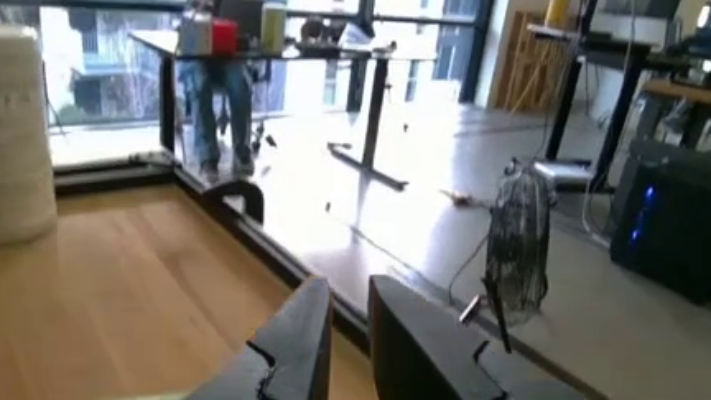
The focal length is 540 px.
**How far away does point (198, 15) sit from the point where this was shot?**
Approximately 2.38 metres.

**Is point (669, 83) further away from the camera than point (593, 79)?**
No

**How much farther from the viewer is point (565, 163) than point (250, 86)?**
Roughly 0.69 metres.

